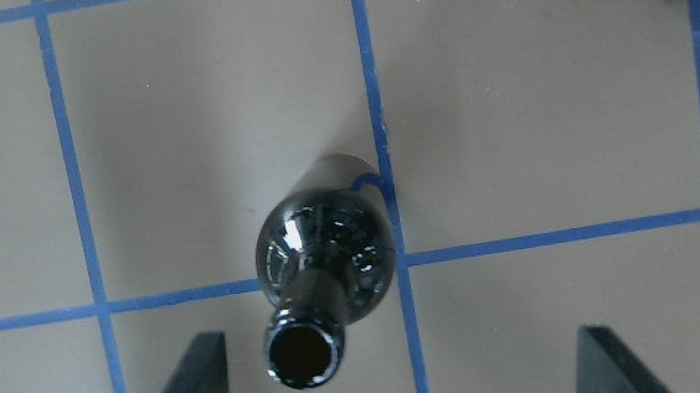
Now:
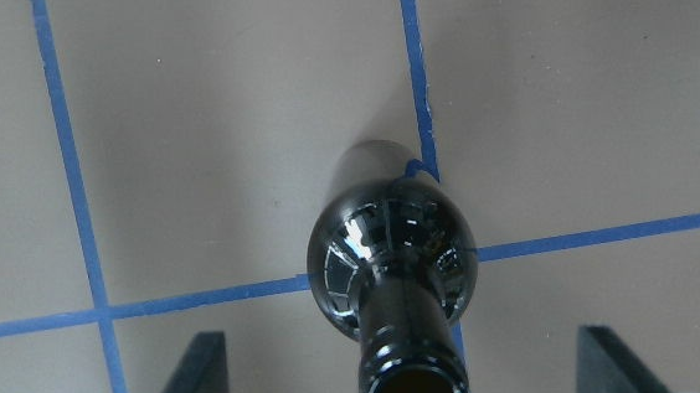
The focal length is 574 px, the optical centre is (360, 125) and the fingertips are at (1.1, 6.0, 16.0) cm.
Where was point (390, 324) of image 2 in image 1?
[294, 296]
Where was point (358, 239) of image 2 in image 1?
[293, 237]
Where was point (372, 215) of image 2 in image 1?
[308, 217]
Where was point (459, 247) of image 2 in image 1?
[379, 246]
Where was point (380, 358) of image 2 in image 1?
[279, 318]
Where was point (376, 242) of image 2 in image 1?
[307, 239]
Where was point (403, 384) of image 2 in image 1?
[294, 338]
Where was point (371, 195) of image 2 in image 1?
[309, 200]
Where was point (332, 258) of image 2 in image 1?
[272, 253]
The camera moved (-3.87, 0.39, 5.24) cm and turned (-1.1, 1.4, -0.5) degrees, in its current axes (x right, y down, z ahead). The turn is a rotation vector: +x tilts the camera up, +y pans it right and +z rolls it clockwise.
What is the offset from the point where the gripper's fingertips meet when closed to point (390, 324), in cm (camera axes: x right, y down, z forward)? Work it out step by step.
Match in image 1: (294, 296)
Lens distortion: small
With the camera's turn undone = (294, 296) rotated by (1.1, -1.4, 0.5) degrees = (279, 284)
Disparity in x = 279 - 390 = -111 px
Pixels from centre = 279 - 360 = -81 px
Depth = (focal length * move right - pixels from centre * move ahead) / disparity = (574 * (-3.87) - (-81) * 5.24) / (-111) = (-2221.38 - (-424.44)) / (-111) = -1796.94 / (-111) = 16.2 cm
Right of the camera = (x - centre x) * depth / focal length = (390 - 360) * 16.2 / 574 = 0.8 cm
Down from the camera = (y - centre y) * depth / focal length = (324 - 125) * 16.2 / 574 = 5.6 cm
From the fingertips = (right, down, depth) - fingertips = (0.8, 5.6, 16.2) - (1.1, 6.0, 16.0) = (-0.3, -0.4, 0.2) cm
Between the fingers? yes
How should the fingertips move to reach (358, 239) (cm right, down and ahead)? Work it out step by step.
Match in image 1: (293, 237)
Lens distortion: small
With the camera's turn undone = (293, 237) rotated by (1.1, -1.4, 0.5) degrees = (278, 225)
Disparity in x = 278 - 358 = -80 px
Pixels from centre = 278 - 360 = -82 px
Depth = (focal length * move right - pixels from centre * move ahead) / disparity = (574 * (-3.87) - (-82) * 5.24) / (-80) = (-2221.38 - (-429.68)) / (-80) = -1791.7 / (-80) = 22.4 cm
Right of the camera = (x - centre x) * depth / focal length = (358 - 360) * 22.4 / 574 = -0.1 cm
Down from the camera = (y - centre y) * depth / focal length = (239 - 125) * 22.4 / 574 = 4.4 cm
From the fingertips = (right, down, depth) - fingertips = (-0.1, 4.4, 22.4) - (1.1, 6.0, 16.0) = (-1.2, -1.6, 6.4) cm
Between the fingers? no
